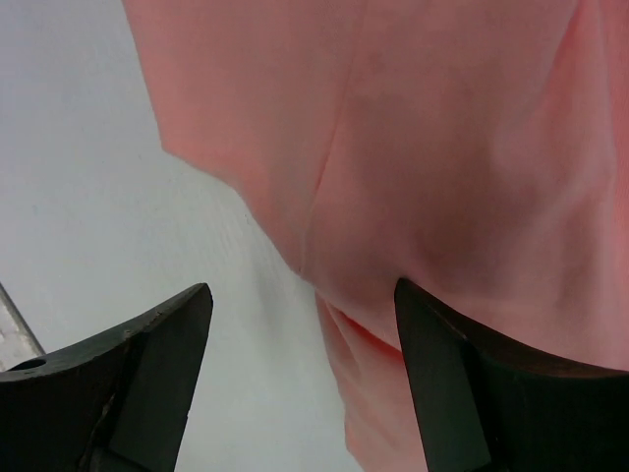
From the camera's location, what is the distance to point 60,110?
7.49 inches

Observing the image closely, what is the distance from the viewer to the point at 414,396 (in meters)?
0.123

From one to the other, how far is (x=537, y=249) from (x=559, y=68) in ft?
0.192

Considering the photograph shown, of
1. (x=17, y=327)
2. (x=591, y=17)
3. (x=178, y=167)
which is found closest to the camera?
(x=591, y=17)

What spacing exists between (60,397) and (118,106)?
0.154m

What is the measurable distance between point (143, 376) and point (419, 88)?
0.119 metres

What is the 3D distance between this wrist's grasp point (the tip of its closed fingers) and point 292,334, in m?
0.067

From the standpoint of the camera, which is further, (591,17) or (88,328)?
(88,328)

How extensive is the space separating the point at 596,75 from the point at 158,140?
16.9 centimetres

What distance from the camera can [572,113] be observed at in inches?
4.67

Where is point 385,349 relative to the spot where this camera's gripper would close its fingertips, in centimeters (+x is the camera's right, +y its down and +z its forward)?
(3.6, 3.0, 2.3)

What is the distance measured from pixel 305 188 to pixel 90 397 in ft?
0.351

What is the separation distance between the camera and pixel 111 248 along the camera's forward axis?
22.2 cm

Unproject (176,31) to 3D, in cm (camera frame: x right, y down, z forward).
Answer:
(-5.6, -8.3, 15.4)

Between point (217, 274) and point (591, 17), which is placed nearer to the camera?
point (591, 17)

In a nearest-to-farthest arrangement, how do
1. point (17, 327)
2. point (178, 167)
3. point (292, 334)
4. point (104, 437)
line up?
point (104, 437) < point (178, 167) < point (292, 334) < point (17, 327)

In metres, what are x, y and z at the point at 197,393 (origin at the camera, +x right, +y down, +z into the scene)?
(-0.080, 0.104, 0.259)

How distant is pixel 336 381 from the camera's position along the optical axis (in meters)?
0.201

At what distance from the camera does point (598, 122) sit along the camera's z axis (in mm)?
117

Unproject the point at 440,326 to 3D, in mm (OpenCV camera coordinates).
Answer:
(31, 22, 98)

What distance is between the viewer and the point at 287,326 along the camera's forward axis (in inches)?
8.12

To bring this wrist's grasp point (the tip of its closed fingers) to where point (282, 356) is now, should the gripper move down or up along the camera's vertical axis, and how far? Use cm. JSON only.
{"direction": "down", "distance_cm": 4.6}

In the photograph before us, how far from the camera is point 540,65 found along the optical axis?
0.382 ft

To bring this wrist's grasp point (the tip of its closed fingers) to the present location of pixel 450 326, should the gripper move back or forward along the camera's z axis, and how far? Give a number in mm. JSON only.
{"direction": "back", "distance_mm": 53}

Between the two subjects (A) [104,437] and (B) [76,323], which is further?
(B) [76,323]

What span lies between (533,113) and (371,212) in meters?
0.062

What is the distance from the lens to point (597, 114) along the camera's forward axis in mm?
116
